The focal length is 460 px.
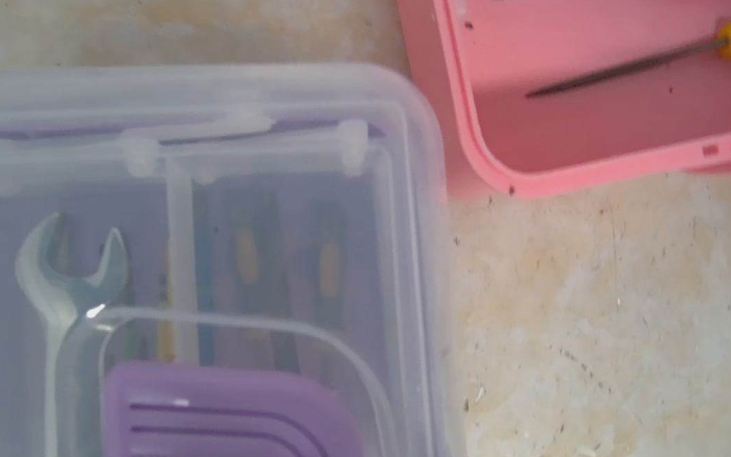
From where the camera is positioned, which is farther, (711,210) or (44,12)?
(711,210)

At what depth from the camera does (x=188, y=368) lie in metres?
0.10

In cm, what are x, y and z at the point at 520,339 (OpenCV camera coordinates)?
(7.5, 5.1, 22.9)

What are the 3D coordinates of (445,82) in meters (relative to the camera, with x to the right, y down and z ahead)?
(0.028, -0.048, 0.163)

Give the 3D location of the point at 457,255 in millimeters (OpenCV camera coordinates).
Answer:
(44, 12, 226)

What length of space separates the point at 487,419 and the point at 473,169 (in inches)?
4.92

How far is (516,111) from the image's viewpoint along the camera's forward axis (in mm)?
233

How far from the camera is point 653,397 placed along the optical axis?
0.781 feet

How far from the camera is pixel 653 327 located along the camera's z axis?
0.24 meters

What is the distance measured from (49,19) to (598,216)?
0.901 feet

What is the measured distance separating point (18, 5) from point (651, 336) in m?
0.33

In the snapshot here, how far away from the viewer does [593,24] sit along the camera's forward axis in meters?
0.24

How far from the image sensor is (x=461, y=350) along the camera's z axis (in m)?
0.22

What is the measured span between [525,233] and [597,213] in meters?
0.04

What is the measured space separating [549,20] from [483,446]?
0.659 feet

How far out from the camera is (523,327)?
0.754 ft

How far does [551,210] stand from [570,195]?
0.041 ft

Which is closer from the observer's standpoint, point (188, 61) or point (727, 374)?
point (188, 61)

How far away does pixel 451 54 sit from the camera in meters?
0.16

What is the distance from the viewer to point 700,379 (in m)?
0.24

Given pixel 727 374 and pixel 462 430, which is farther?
pixel 727 374
